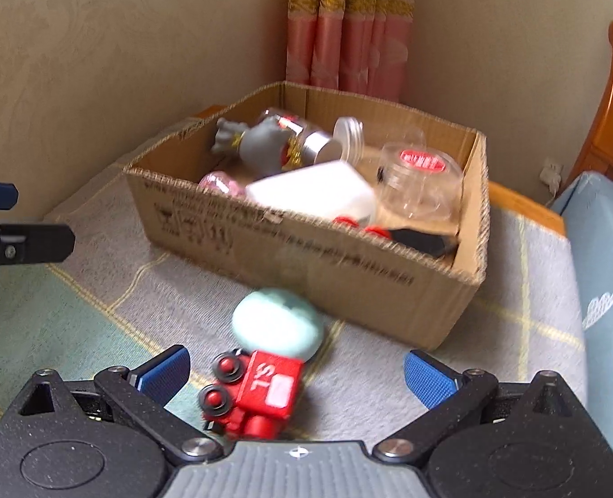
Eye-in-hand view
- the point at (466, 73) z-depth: 1.005 metres
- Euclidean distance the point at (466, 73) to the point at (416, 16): 0.276 metres
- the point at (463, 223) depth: 0.260 metres
